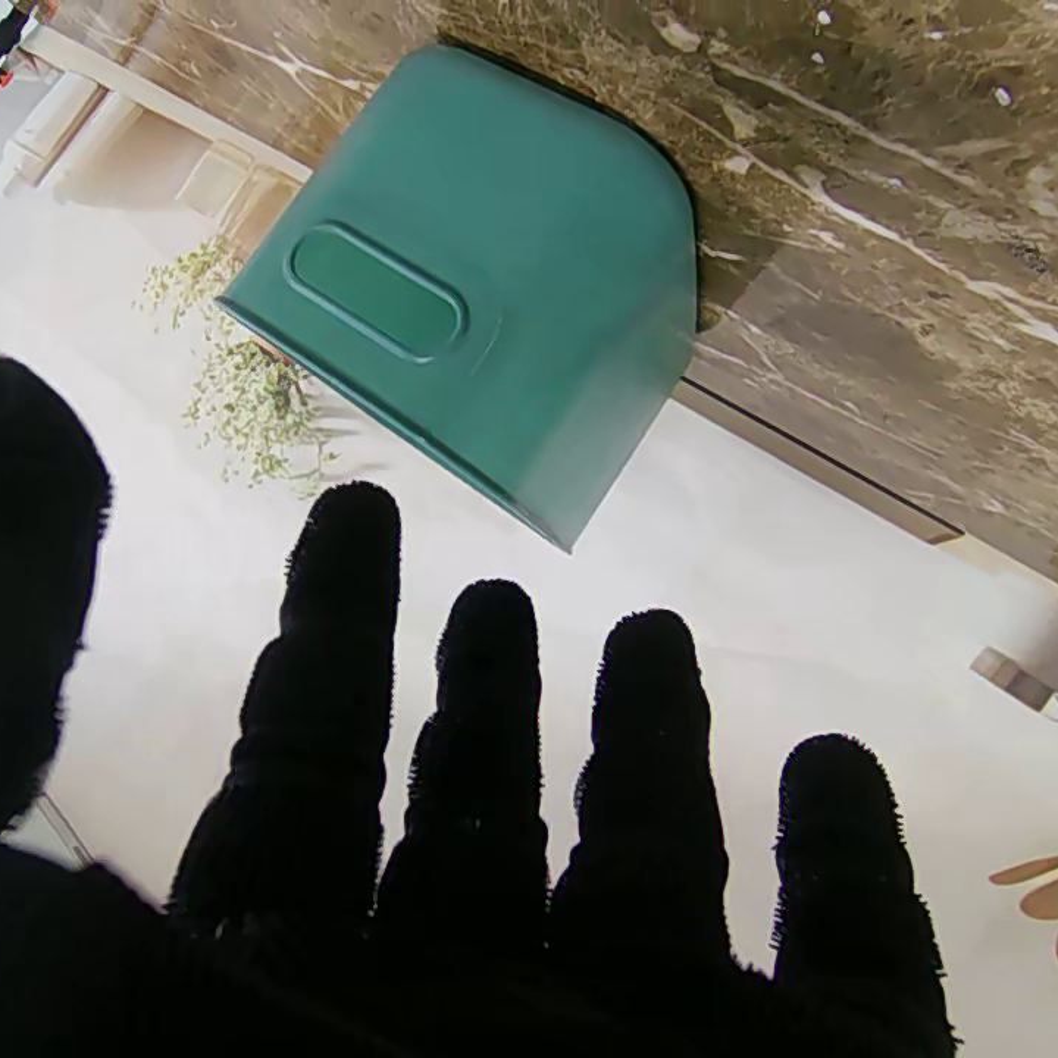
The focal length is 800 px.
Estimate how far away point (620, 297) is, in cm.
31.9
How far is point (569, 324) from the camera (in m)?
0.31
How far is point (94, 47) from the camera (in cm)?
80.7
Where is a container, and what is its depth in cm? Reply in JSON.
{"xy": [490, 296], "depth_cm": 29.8}
